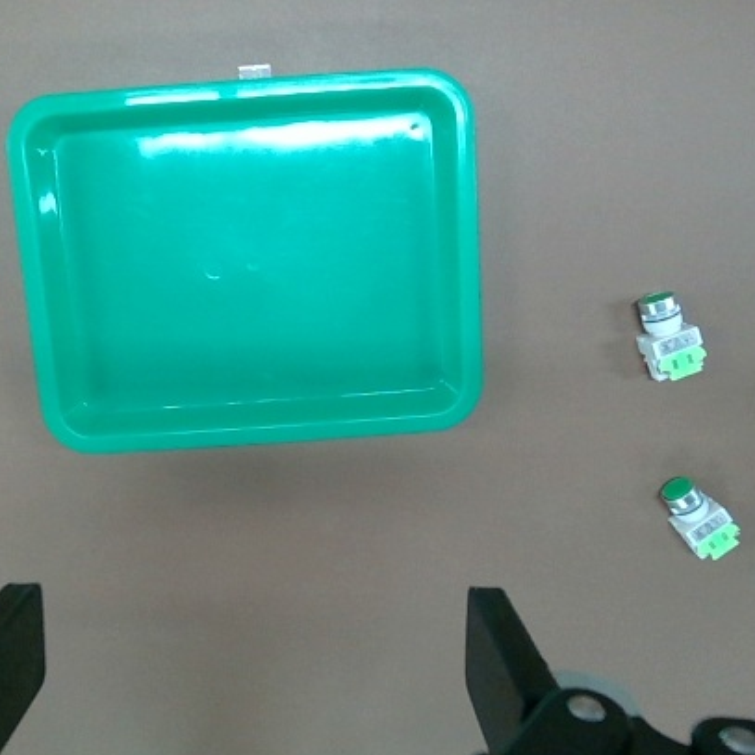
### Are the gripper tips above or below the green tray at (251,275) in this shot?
Below

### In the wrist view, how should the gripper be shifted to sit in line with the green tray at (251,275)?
Left by 3.0 centimeters; up by 7.0 centimeters

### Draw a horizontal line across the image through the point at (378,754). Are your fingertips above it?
Yes

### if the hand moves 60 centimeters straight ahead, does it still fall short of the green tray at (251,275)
No

